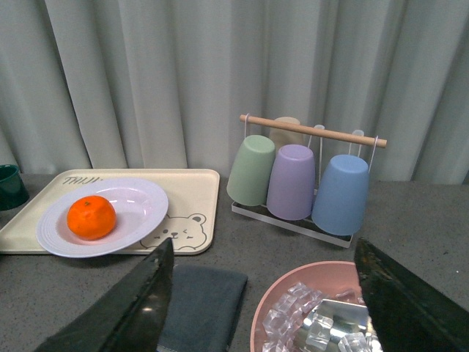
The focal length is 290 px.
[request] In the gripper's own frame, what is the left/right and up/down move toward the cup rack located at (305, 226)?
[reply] 11.5 cm right, 26.0 cm down
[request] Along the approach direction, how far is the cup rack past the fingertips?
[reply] 32.8 cm
